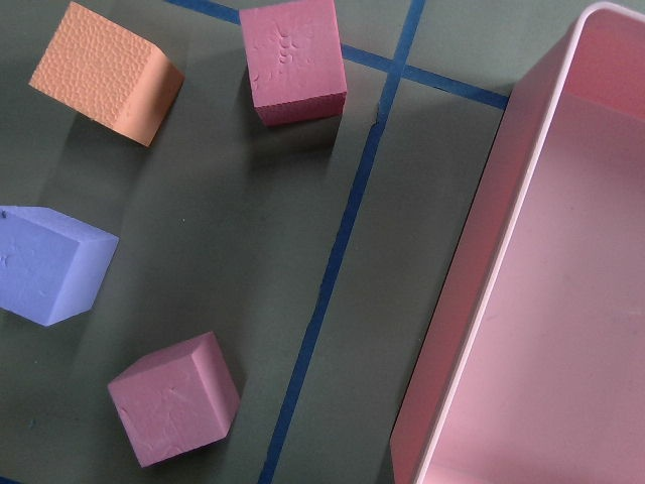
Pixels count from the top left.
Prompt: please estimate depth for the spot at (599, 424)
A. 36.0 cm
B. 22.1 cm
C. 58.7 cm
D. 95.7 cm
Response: A

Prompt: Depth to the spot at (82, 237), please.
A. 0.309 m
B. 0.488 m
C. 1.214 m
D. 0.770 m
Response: A

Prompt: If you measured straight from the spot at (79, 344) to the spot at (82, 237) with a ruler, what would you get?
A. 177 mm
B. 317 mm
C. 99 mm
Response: C

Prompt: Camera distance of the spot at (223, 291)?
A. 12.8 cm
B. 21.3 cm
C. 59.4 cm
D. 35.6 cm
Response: D

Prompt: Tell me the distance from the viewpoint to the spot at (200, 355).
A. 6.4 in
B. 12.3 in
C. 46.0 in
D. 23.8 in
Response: B

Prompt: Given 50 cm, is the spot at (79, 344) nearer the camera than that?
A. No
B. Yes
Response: B

